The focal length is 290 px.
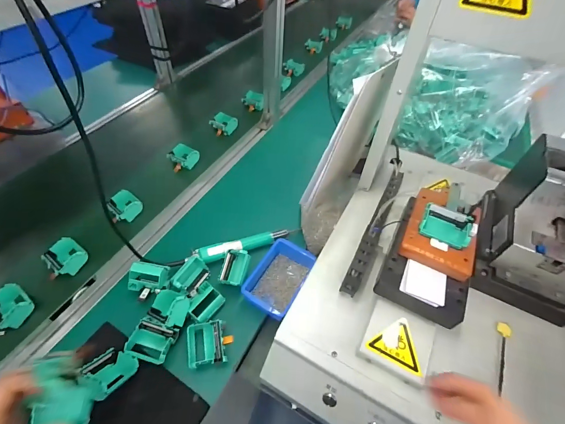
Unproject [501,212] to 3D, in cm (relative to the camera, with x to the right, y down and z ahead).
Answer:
(39.0, 0.1, 52.0)

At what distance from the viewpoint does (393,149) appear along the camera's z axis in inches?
28.21

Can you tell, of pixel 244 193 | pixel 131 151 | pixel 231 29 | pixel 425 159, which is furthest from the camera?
pixel 231 29

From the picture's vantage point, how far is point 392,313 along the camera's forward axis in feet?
1.48

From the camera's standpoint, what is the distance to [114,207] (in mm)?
689

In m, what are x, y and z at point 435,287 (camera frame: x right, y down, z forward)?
(0.220, 0.109, 0.420)

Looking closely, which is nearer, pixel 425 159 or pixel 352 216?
pixel 352 216

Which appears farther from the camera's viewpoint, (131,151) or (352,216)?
(131,151)

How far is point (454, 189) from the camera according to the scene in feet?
1.69

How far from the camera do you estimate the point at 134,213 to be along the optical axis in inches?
27.92

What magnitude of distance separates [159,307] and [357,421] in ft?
1.27

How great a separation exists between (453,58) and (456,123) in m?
0.21

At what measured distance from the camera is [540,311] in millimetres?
456

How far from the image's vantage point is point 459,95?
88.2 cm

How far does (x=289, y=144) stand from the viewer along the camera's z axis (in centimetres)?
86.5

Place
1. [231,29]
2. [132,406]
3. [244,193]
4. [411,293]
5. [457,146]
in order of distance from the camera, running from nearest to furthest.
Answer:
[411,293], [132,406], [244,193], [457,146], [231,29]

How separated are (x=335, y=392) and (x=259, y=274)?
0.26 metres

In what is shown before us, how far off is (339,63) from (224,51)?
0.45 m

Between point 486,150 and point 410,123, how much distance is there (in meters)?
0.26

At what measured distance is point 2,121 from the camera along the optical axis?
0.71m

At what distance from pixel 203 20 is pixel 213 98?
0.31 meters

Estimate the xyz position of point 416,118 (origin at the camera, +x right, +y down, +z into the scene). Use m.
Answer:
(0.422, -0.296, 0.920)
